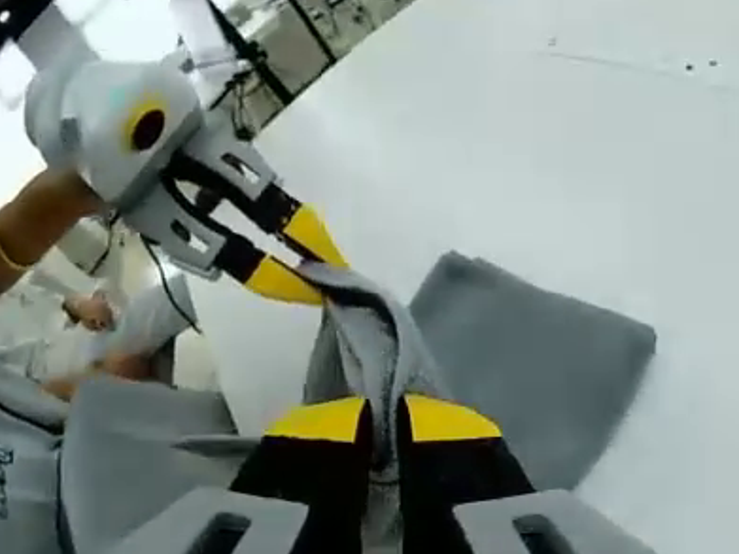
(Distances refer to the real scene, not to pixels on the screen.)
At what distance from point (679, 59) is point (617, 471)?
0.421 m

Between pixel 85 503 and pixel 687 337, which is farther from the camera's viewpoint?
pixel 85 503

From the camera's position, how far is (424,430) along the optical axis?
0.096 metres

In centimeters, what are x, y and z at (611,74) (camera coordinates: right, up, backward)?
(27.5, 21.7, -34.6)

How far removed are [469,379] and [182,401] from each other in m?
0.299

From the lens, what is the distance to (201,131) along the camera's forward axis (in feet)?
0.707

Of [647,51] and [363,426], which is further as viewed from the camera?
[647,51]

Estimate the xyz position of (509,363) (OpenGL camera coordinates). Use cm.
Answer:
(9.7, -6.3, -26.5)

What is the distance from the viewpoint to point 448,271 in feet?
1.078

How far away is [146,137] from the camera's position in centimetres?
16.8

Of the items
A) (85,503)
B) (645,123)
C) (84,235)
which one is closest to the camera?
(85,503)

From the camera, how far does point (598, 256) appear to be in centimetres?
27.0

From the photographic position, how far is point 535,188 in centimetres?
33.5

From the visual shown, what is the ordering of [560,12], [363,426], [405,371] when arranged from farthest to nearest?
[560,12]
[405,371]
[363,426]

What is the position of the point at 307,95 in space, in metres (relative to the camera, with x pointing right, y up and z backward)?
(-0.130, 0.369, -0.754)

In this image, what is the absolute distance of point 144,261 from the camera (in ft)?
9.221

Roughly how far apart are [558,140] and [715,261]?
199 mm

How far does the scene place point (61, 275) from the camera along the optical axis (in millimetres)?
2404

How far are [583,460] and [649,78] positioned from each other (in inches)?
14.96

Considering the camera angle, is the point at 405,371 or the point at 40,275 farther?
the point at 40,275

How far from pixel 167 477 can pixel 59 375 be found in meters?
0.842

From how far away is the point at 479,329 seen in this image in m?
0.291

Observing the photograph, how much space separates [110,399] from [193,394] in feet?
0.327
